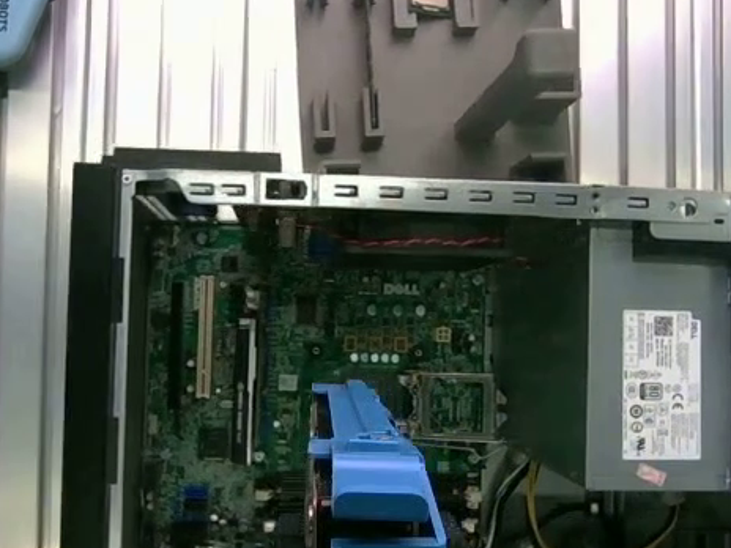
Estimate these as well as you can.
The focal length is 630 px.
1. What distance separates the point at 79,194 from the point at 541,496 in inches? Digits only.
15.2
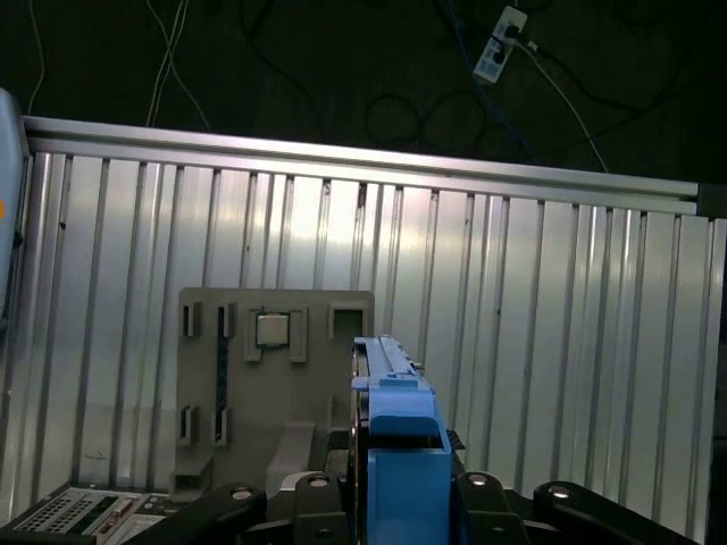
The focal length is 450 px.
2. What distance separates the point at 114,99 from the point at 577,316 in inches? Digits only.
54.6
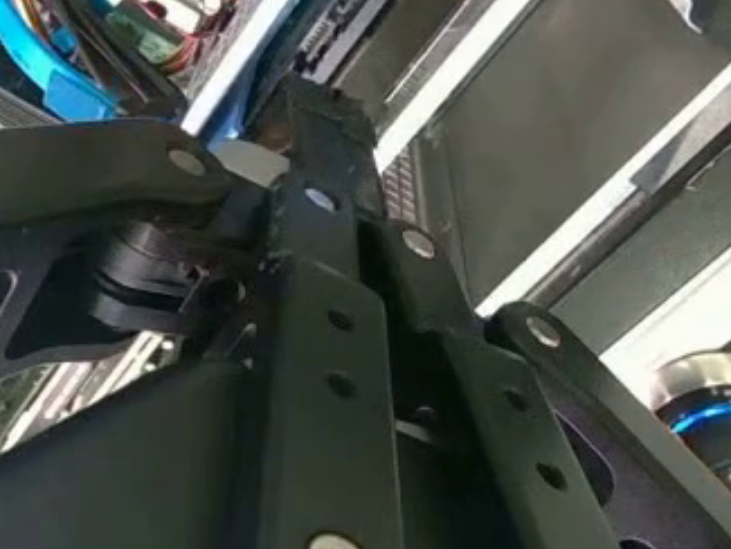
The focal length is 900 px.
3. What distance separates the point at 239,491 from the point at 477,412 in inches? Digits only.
1.2
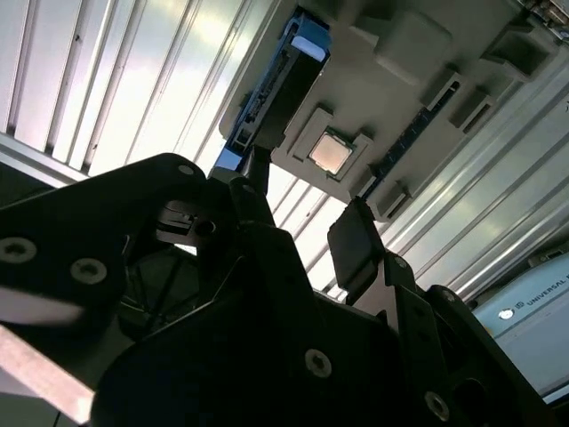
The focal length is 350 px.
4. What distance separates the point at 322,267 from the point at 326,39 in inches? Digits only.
12.4
